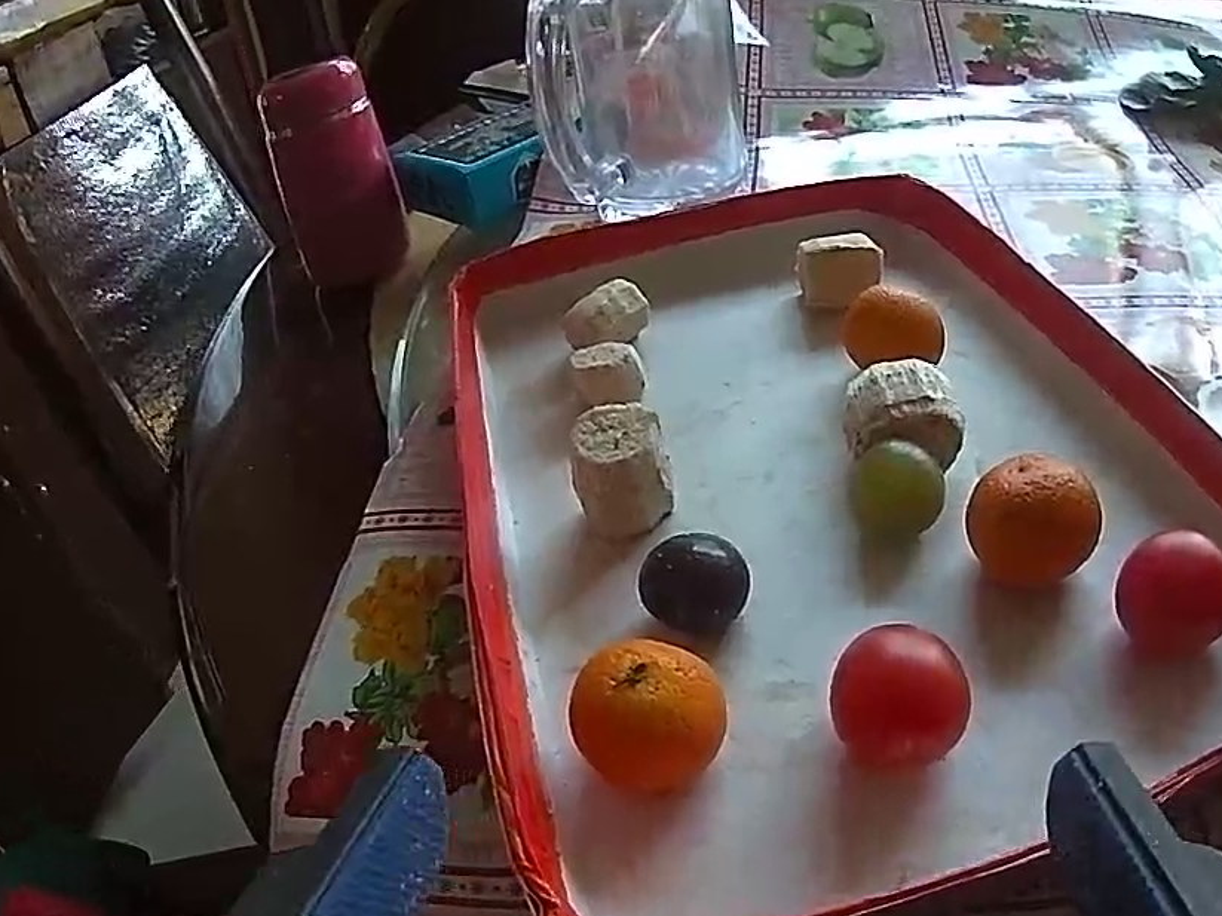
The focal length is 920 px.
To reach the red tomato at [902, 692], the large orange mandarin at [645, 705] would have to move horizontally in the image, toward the right.
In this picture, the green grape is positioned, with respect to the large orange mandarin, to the right.
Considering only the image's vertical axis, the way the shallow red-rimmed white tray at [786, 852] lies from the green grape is down.
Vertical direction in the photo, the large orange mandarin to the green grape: up.
